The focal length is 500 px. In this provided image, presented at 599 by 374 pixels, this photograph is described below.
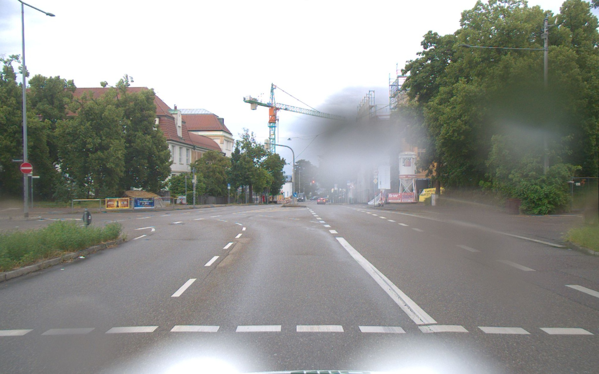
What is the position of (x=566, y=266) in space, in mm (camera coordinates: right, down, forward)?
(5482, 1657, 10547)

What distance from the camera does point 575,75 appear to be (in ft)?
109

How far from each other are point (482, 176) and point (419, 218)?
1328cm

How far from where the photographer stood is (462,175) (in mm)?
39971

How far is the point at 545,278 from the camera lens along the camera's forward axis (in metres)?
9.18

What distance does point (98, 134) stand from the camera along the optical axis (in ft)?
151

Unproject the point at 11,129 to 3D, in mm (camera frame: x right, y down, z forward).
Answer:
(-25964, -4601, 44701)

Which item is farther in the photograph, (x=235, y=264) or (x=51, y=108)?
(x=51, y=108)

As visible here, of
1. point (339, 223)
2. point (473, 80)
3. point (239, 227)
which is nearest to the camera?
point (239, 227)

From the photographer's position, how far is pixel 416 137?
42.4 meters

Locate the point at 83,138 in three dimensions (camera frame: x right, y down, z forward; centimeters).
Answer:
(-1947, -383, 4447)

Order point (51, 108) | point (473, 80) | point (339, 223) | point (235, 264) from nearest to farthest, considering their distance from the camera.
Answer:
point (235, 264) < point (339, 223) < point (473, 80) < point (51, 108)

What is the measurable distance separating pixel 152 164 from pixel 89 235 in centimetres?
4639

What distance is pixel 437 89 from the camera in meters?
39.7

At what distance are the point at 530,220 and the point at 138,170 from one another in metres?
42.2

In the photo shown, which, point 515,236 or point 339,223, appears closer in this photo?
point 515,236

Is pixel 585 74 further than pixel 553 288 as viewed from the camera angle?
Yes

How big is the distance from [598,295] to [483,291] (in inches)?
68.6

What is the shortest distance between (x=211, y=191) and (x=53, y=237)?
65.7 meters

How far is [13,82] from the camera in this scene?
46.0 metres

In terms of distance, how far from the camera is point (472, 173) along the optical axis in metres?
38.8

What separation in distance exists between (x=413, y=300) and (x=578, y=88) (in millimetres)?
33094

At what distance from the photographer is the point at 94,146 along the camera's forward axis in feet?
147
